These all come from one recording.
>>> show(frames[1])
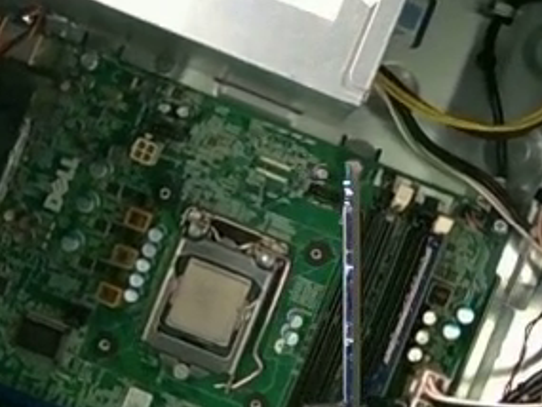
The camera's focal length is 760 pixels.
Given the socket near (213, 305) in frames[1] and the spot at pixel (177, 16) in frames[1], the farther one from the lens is the socket near (213, 305) in frames[1].
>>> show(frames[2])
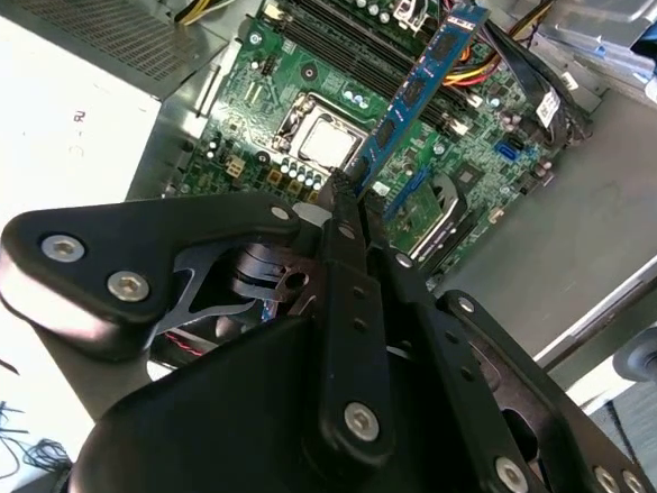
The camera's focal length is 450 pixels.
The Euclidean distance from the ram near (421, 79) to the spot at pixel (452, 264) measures 0.271 m.
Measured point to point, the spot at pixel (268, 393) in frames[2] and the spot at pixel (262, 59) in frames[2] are 0.285 m apart.
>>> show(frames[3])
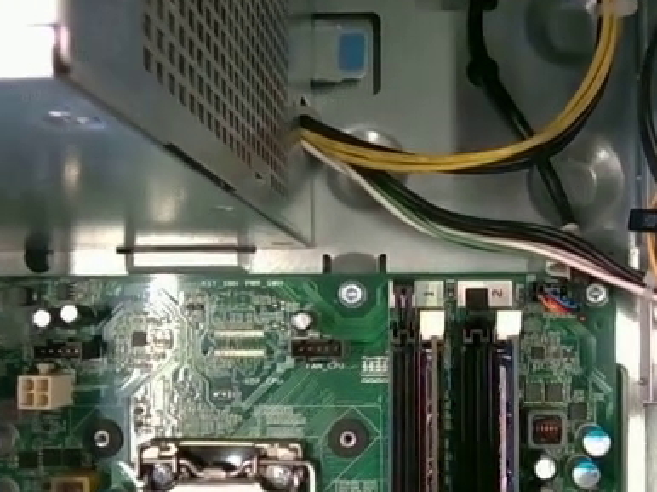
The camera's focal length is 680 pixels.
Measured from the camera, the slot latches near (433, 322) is 0.191 m away.
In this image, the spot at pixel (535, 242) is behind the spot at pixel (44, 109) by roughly 0.117 m.
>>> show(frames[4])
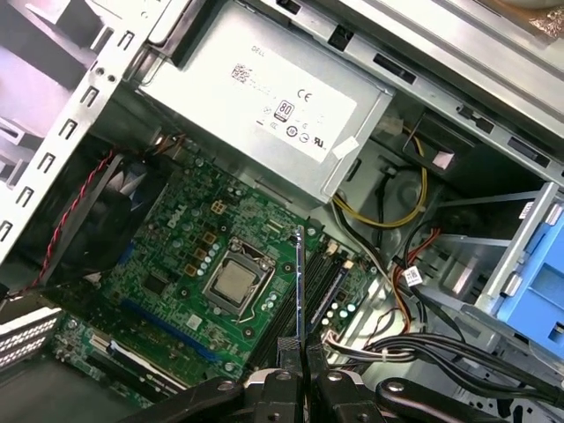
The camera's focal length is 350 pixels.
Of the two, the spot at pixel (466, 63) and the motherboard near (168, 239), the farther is the motherboard near (168, 239).
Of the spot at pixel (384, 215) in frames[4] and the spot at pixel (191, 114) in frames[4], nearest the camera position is the spot at pixel (191, 114) in frames[4].
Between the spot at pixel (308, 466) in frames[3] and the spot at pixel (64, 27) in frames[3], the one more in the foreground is the spot at pixel (64, 27) in frames[3].
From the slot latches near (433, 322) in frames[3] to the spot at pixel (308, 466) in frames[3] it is 0.057 m.
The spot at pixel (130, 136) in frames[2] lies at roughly 0.191 m from the camera.
